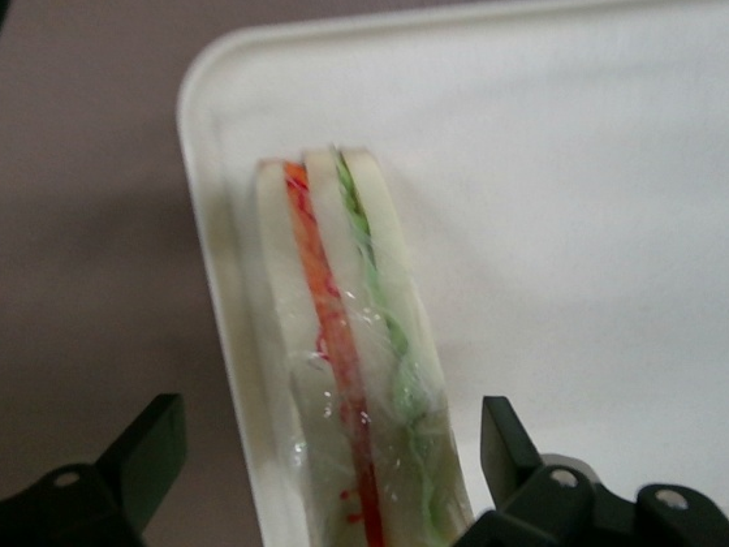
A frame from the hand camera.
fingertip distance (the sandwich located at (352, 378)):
0.021 meters
